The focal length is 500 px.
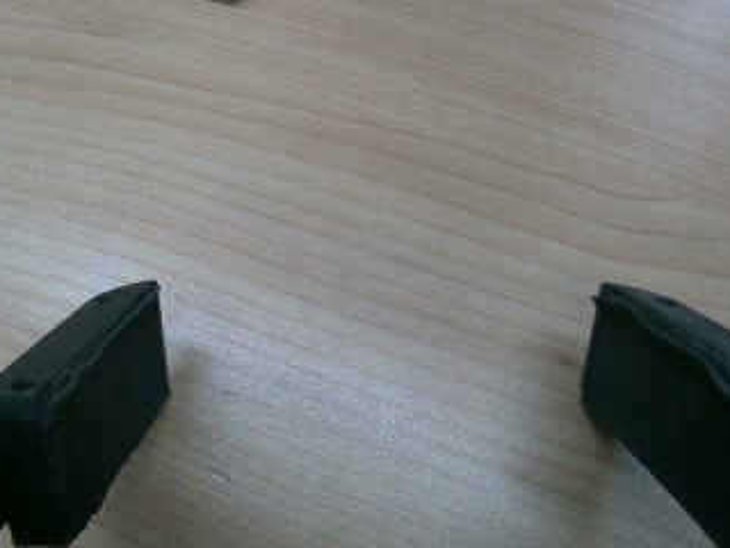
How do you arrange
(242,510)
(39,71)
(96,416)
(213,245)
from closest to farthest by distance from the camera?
(96,416), (242,510), (213,245), (39,71)

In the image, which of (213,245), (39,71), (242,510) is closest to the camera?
(242,510)

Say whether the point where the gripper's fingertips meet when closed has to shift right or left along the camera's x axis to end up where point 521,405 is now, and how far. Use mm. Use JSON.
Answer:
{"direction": "right", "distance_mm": 30}

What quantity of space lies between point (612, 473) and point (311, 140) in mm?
100

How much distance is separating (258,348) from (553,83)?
0.11 meters

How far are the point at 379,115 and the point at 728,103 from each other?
95 millimetres

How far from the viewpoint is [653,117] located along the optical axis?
13.8 cm

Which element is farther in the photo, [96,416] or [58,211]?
[58,211]

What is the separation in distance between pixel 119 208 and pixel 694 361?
117 mm

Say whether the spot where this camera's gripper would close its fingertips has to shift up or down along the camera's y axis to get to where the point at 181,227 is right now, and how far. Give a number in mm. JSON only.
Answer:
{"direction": "up", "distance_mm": 18}

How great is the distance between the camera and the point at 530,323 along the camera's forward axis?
10.9 centimetres

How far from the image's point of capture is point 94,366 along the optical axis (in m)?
0.06

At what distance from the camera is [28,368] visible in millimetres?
58

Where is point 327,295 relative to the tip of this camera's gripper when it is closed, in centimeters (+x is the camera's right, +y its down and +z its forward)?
(-0.9, -0.2, -0.3)

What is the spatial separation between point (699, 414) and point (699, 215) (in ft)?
0.25

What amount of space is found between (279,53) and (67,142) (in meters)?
0.06

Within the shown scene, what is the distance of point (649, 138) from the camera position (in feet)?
0.44

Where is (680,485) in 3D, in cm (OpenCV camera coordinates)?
(4.2, 2.9, 7.0)

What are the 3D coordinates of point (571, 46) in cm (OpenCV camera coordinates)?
(6.0, -6.7, 15.0)

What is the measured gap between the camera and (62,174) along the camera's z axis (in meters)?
0.12

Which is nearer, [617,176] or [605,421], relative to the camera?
[605,421]

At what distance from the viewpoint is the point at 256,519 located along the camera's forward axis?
8.8 centimetres

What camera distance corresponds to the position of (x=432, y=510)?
3.58 inches

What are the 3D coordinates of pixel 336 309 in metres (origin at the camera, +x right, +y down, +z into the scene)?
(-0.006, 0.008, 0.108)

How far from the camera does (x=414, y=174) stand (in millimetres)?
125

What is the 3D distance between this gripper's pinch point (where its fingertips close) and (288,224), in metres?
0.03
